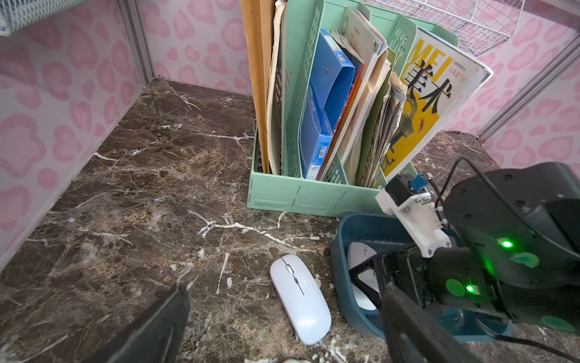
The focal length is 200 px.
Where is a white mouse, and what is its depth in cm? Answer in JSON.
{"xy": [294, 284], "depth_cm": 28.9}
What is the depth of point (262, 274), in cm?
31.2
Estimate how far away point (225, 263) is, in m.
0.311
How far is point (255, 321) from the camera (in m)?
0.273
